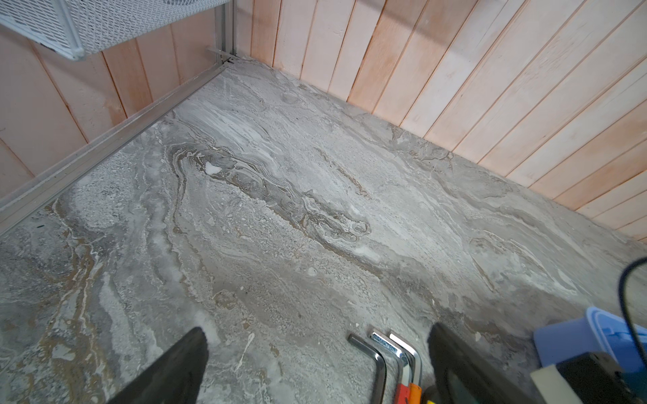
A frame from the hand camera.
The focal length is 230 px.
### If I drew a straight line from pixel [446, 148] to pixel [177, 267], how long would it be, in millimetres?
551

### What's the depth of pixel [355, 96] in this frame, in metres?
0.527

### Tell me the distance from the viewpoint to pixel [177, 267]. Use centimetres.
22.5

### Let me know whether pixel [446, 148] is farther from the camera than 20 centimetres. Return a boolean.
True

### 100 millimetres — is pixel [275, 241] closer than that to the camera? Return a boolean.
False

